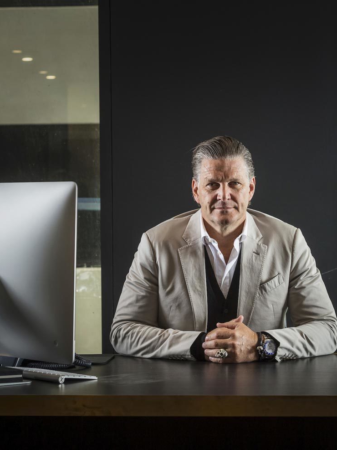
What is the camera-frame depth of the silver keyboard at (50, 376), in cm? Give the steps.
Opposite edges: (13, 367), (95, 380)
Physical span across the line of sight ≈ 27.6 cm
Apparent span = √((95 - 13)² + (380 - 367)²) = 83 px
Focal length ≈ 600 px
Depth = focal length · physical span / apparent span = 600 · 27.6 / 83 = 199.5 cm
